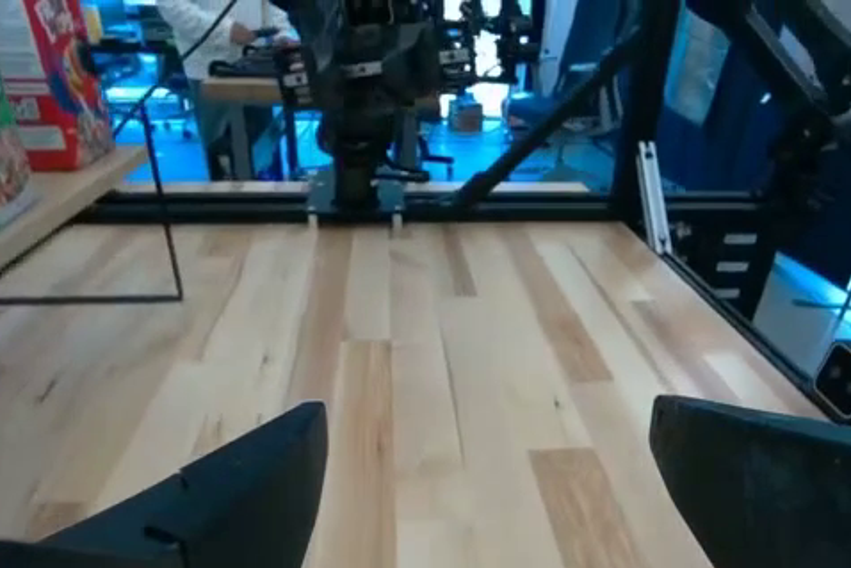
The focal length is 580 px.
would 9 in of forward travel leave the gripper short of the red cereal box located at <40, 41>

yes

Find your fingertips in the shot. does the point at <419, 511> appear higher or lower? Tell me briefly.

In the shot, the point at <419, 511> appears lower than the fingertips.

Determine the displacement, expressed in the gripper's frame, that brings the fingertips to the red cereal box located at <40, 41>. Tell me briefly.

You'd move 10.3 in left, 4.0 in up and 12.0 in forward.

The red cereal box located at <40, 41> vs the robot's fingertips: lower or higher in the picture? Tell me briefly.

The red cereal box located at <40, 41> is higher in the picture.

